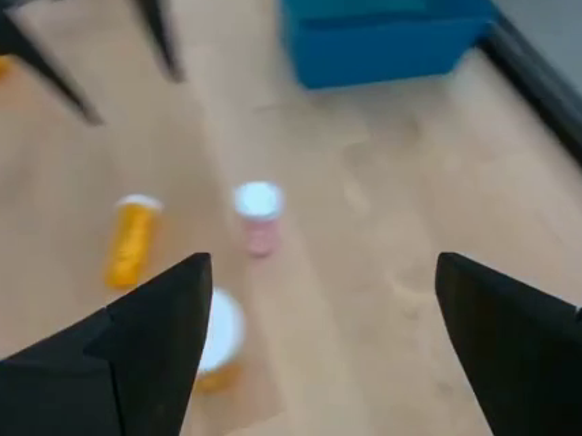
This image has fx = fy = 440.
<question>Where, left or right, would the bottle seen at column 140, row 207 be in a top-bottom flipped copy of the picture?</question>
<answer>left</answer>
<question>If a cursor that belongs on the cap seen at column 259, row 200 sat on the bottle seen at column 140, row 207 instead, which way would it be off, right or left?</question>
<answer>left</answer>
